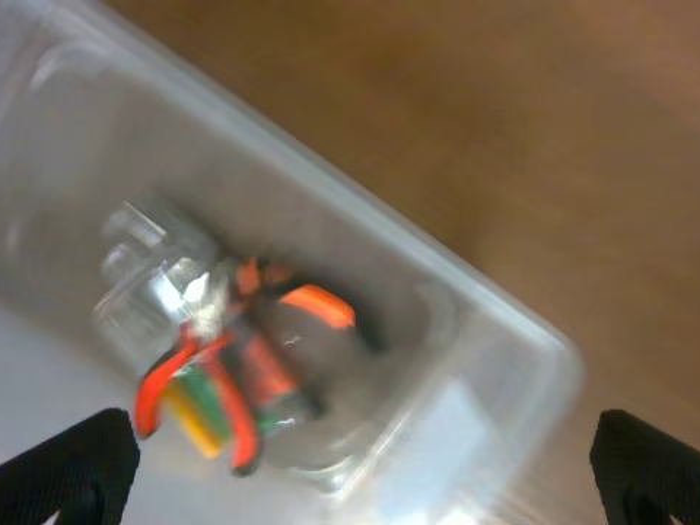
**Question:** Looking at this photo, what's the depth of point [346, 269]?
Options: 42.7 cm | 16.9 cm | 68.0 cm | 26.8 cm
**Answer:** 26.8 cm

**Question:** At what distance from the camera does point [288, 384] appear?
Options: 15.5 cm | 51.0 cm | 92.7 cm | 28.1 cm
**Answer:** 28.1 cm

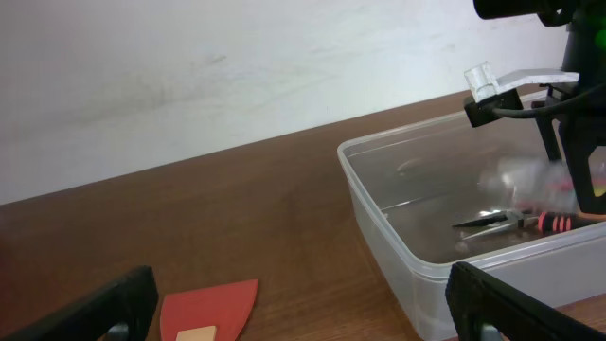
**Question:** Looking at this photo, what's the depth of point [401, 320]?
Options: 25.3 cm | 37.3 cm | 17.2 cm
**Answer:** 25.3 cm

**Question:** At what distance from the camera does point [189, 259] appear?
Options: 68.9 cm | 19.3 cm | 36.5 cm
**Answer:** 36.5 cm

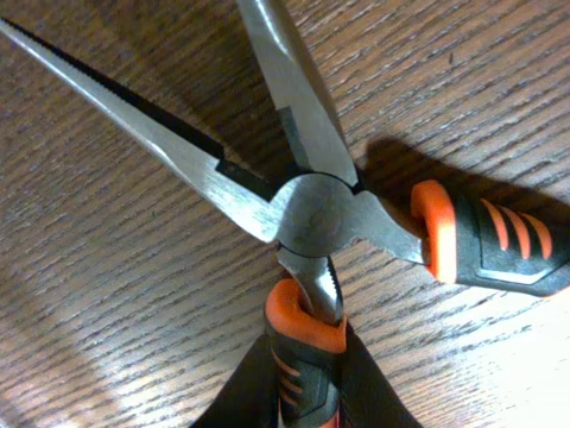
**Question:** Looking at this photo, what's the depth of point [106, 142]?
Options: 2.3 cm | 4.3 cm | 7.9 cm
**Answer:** 7.9 cm

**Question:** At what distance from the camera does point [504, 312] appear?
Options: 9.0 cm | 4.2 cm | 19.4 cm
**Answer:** 9.0 cm

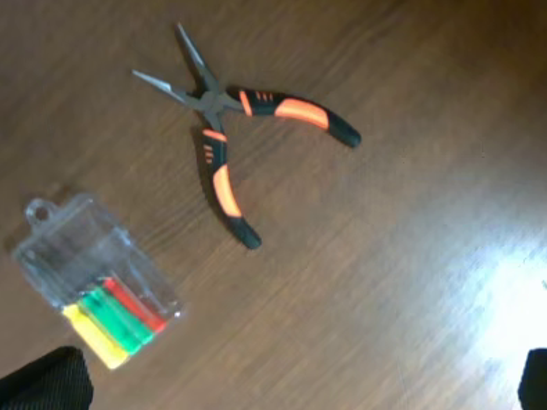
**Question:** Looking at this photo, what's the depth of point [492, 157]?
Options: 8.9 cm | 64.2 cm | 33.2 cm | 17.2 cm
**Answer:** 33.2 cm

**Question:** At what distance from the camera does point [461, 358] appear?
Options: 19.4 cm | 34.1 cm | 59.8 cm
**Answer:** 34.1 cm

